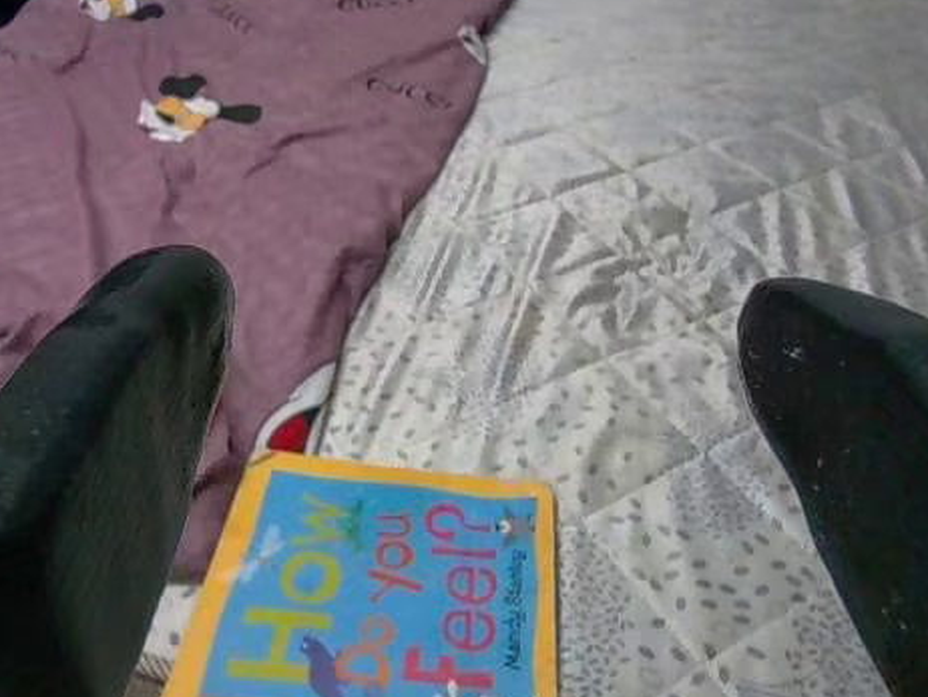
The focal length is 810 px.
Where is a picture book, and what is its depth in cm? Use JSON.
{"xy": [370, 605], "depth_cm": 43.7}
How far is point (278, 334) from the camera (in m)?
0.577
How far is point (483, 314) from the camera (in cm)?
63.4
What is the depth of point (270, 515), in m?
0.481
